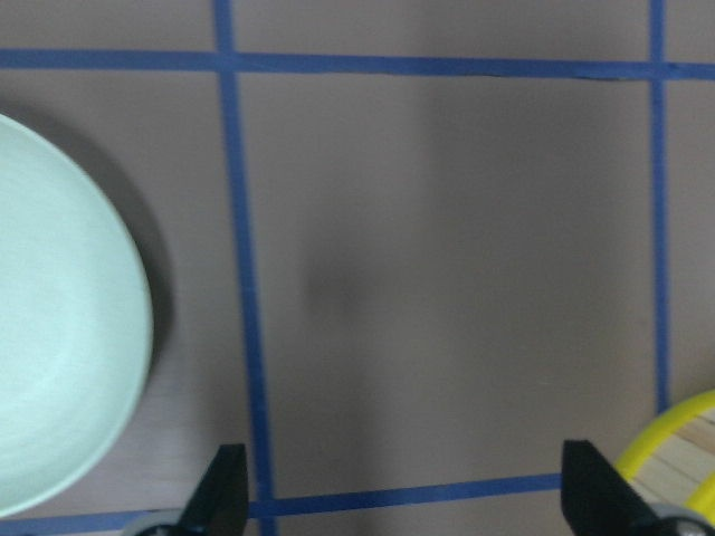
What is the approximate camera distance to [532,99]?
11.52 inches

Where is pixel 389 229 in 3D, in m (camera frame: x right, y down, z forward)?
(0.016, -0.023, 0.289)

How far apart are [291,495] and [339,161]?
0.189 m

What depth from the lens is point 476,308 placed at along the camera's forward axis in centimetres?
29.7

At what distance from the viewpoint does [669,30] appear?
0.298m

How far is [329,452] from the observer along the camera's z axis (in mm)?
293

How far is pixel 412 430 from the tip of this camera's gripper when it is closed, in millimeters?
143

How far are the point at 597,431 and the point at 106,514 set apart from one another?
0.927 feet

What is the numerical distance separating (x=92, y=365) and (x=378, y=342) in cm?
15.2

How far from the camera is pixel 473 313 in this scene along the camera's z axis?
0.974 ft

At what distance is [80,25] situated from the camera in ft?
0.864

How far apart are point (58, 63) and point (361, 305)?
20.1cm

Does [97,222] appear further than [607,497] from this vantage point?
Yes

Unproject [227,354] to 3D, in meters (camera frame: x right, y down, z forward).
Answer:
(-0.072, 0.046, 0.282)

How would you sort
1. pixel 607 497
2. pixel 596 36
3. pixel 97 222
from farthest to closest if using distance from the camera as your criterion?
pixel 596 36
pixel 97 222
pixel 607 497

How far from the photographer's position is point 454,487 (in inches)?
11.90

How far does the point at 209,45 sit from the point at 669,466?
34.3 cm

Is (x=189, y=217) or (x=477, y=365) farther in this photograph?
(x=477, y=365)

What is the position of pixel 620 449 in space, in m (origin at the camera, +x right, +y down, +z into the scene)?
(0.156, 0.108, 0.310)

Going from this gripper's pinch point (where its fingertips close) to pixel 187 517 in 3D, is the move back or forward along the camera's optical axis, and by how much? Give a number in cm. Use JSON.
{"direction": "back", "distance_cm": 4.9}

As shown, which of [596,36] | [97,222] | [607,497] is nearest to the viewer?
[607,497]

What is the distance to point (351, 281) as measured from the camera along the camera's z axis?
11.34 inches

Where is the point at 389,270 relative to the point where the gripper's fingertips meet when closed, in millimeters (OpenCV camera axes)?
(4, -57, 130)

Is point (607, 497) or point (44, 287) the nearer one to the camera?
point (607, 497)

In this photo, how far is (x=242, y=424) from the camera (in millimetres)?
286

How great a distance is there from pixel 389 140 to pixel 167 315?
6.03 inches

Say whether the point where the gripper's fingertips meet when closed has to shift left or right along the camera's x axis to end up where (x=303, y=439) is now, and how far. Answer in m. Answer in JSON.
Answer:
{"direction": "left", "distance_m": 0.044}
